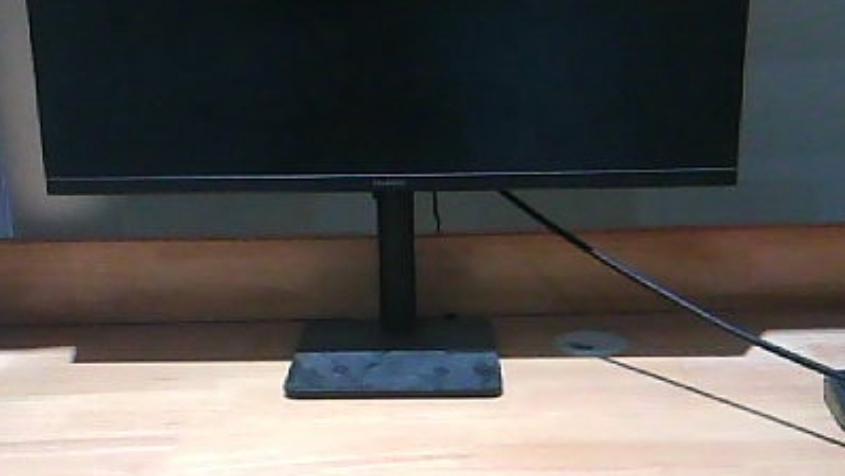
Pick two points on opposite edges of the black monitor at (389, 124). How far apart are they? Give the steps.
Physical span: about 53.1 cm
Endpoints: (39, 124), (739, 124)
Apparent span = 739 - 39 = 700 px
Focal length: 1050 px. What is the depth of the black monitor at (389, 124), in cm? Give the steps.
Depth = focal length * physical span / apparent span = 1050 * 53.1 / 700 = 79.7 cm
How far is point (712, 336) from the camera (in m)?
0.94
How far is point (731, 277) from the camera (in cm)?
101.0
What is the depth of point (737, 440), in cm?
73.7
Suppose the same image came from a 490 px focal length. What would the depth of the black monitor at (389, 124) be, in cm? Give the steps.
Depth = focal length * physical span / apparent span = 490 * 53.1 / 700 = 37.2 cm
